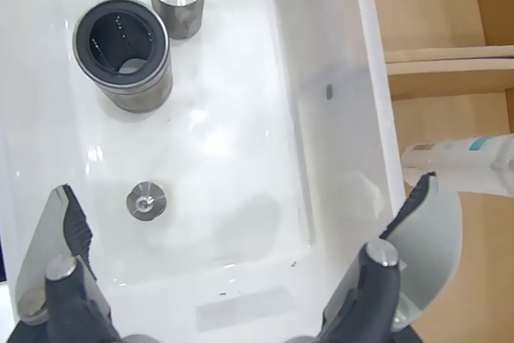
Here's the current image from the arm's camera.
Question: Once the picture is rotated 180 degrees, which would have the smaller top-origin y pixel value, the wider sleeve at <121, 59> or the small silver disc at <147, 200>?
Answer: the small silver disc

Question: Which side of the small silver disc at <147, 200> do I nudge, right or left, so it ends up closer to the middle of the image?
Answer: left

Question: Which side of the image is free of the wider sleeve at <121, 59>, left or right?
Answer: right

